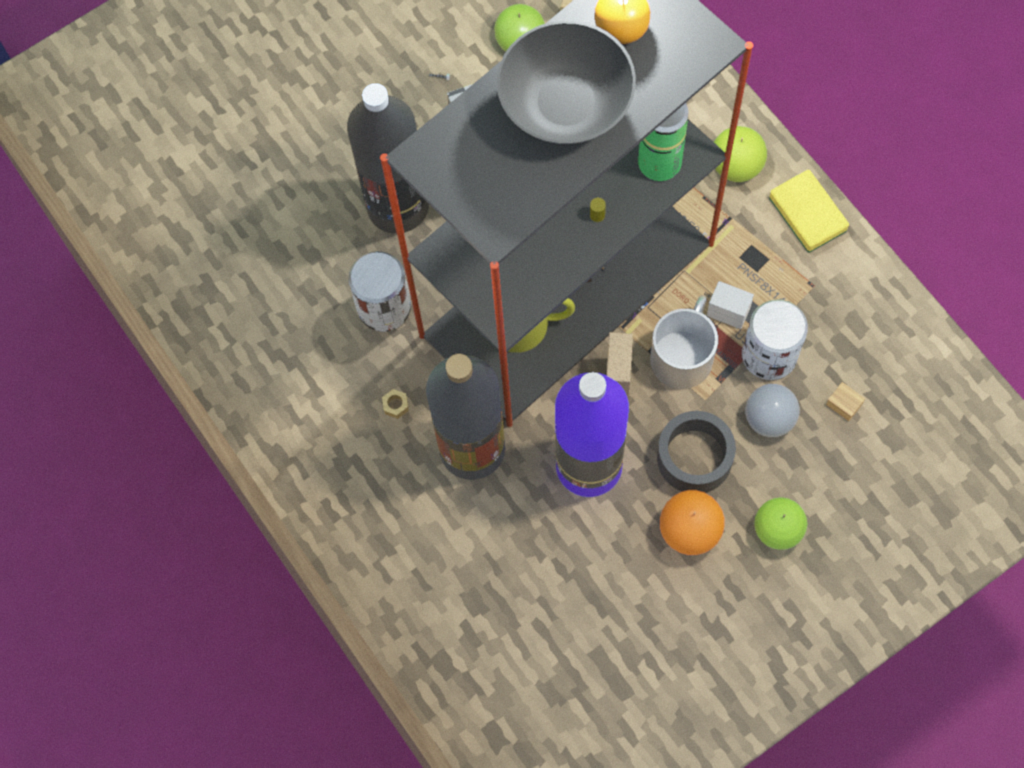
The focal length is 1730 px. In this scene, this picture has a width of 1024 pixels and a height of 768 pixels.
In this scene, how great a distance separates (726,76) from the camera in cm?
247.9

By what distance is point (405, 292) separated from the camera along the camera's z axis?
229.6 centimetres

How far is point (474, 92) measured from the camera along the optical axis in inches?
74.23

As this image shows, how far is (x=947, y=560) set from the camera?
2230mm

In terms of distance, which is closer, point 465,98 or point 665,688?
point 465,98

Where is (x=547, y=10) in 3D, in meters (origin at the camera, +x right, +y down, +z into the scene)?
(0.052, -0.544, 2.524)

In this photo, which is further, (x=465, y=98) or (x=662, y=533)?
(x=662, y=533)

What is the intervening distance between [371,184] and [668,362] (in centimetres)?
45.4

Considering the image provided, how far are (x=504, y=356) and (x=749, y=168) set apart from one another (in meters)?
0.525

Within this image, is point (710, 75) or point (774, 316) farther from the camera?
point (774, 316)

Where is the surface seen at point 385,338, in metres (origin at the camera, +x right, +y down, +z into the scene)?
(-0.172, -0.062, 2.356)

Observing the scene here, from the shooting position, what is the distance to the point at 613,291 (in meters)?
2.360

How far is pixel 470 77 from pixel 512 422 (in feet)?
1.738

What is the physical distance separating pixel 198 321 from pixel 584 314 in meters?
0.528

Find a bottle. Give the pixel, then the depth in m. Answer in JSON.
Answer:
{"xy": [590, 433], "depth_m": 2.044}

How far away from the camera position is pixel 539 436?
7.554 feet

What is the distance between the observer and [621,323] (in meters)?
2.349

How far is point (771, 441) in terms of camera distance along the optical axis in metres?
2.291

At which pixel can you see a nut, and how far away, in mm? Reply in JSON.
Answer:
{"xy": [398, 411], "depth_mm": 2302}
